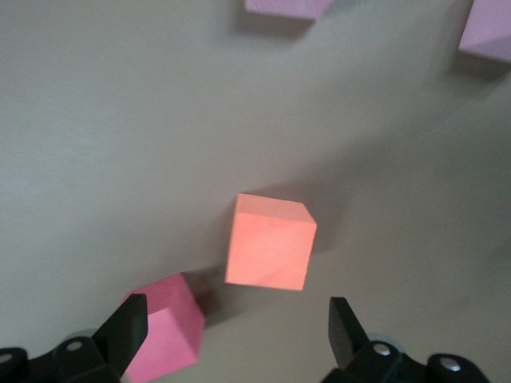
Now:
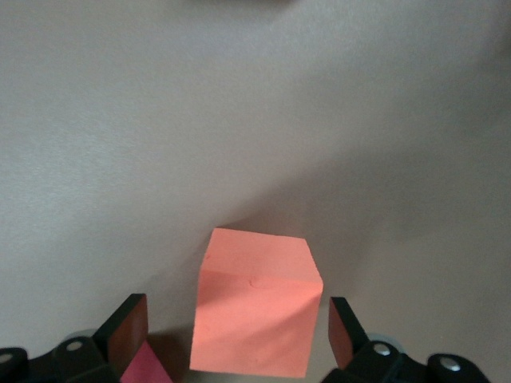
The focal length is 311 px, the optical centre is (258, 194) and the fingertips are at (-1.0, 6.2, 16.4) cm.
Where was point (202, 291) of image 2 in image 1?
[237, 227]
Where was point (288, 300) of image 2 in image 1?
[294, 234]
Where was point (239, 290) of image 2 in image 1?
[262, 227]
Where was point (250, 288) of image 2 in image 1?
[269, 226]
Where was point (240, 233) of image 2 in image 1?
[258, 197]
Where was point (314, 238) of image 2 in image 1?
[309, 202]
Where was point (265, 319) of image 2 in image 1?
[279, 247]
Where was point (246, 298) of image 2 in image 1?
[267, 233]
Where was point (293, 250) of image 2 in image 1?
[295, 208]
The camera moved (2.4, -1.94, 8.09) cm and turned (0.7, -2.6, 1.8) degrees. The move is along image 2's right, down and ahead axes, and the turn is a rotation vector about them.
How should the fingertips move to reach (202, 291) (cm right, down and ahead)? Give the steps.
Same point in image 1: (237, 227)
Lens distortion: small
With the camera's turn undone = (237, 227) rotated by (-0.7, 2.6, -1.8) degrees = (252, 231)
Shift in y = 231 - 291 = -60 px
Pixels from centre = 231 - 194 = 37 px
Depth = (focal length * move down - pixels from centre * move ahead) / shift = (311 * (-1.94) - 37 * 8.09) / (-60) = (-603.34 - 299.33) / (-60) = -902.67 / (-60) = 15.0 cm
Right of the camera = (x - centre x) * depth / focal length = (202 - 258) * 15.0 / 311 = -2.7 cm
Down from the camera = (y - centre y) * depth / focal length = (291 - 194) * 15.0 / 311 = 4.7 cm
Offset = (right, down, depth) - fingertips = (-2.7, 4.7, 15.0) - (-1.0, 6.2, 16.4) = (-1.7, -1.5, -1.4) cm
Between the fingers? maybe
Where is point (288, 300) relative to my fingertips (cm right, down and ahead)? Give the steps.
Same point in image 1: (294, 234)
Lens distortion: small
With the camera's turn undone = (294, 234) rotated by (-0.7, 2.6, -1.8) degrees = (310, 237)
Shift in y = 237 - 300 = -63 px
Pixels from centre = 237 - 194 = 43 px
Depth = (focal length * move down - pixels from centre * move ahead) / shift = (311 * (-1.94) - 43 * 8.09) / (-63) = (-603.34 - 347.87) / (-63) = -951.21 / (-63) = 15.1 cm
Right of the camera = (x - centre x) * depth / focal length = (288 - 258) * 15.1 / 311 = 1.5 cm
Down from the camera = (y - centre y) * depth / focal length = (300 - 194) * 15.1 / 311 = 5.1 cm
Offset = (right, down, depth) - fingertips = (1.5, 5.1, 15.1) - (-1.0, 6.2, 16.4) = (2.5, -1.1, -1.3) cm
Between the fingers? maybe
